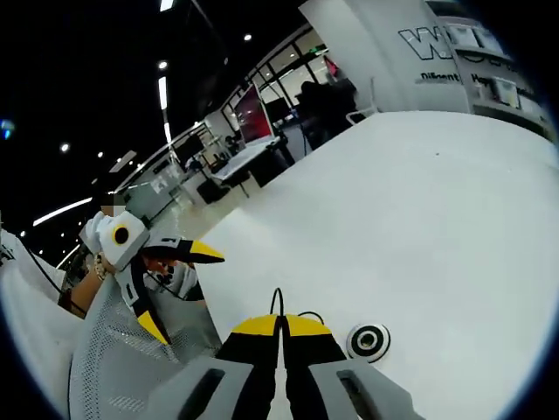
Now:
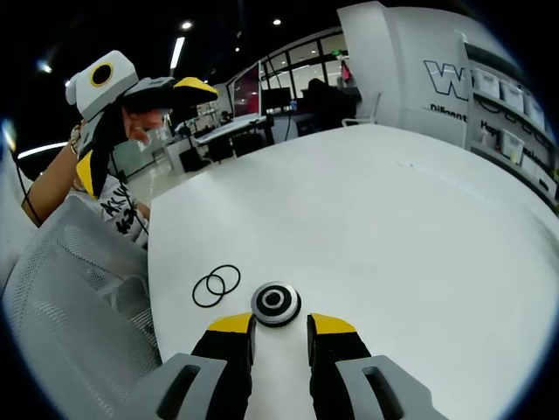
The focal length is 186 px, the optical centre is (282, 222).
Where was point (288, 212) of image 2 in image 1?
[345, 241]
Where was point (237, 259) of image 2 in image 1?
[312, 304]
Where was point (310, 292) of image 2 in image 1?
[392, 320]
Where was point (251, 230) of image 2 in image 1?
[316, 269]
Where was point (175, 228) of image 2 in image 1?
[230, 280]
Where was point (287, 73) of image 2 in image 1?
[275, 83]
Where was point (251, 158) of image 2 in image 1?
[280, 184]
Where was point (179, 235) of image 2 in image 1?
[238, 288]
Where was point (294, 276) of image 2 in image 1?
[374, 308]
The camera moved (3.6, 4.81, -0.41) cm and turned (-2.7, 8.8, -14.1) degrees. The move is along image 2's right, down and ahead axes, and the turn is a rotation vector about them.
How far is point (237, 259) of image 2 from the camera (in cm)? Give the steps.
Match in image 1: (312, 304)
Lens distortion: too large to triangulate
Estimated depth ≈ 22.3 cm
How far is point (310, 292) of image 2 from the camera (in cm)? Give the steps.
Match in image 1: (392, 320)
Lens distortion: too large to triangulate
Estimated depth ≈ 17.1 cm
